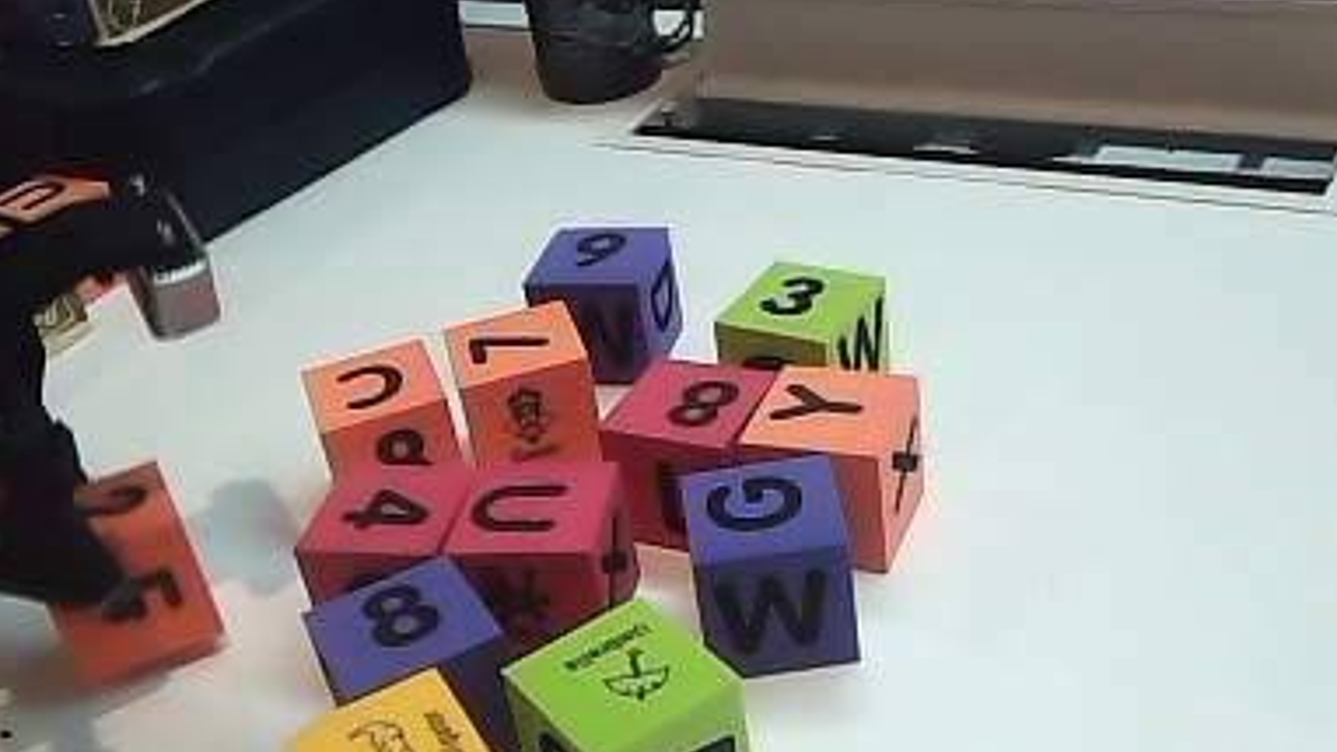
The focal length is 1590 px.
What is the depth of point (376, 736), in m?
0.450
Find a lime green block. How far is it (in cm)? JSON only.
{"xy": [628, 711], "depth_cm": 44.4}
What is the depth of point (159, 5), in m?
0.881
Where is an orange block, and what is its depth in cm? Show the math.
Position in the image: (519, 362)
Endpoints: (465, 405), (591, 376)
Span in pixels = sqrt((591 - 465)**2 + (405 - 376)**2) = 129 px
True span ~ 4.9 cm
Depth = focal length * true span / span in pixels = 1590 * 4.9 / 129 = 60.4 cm
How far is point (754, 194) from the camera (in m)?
0.816
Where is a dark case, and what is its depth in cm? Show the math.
Position in the image: (257, 92)
Endpoints: (174, 21), (244, 219)
Span in pixels = sqrt((244 - 174)**2 + (219 - 21)**2) = 210 px
True span ~ 11.2 cm
Depth = focal length * true span / span in pixels = 1590 * 11.2 / 210 = 84.8 cm
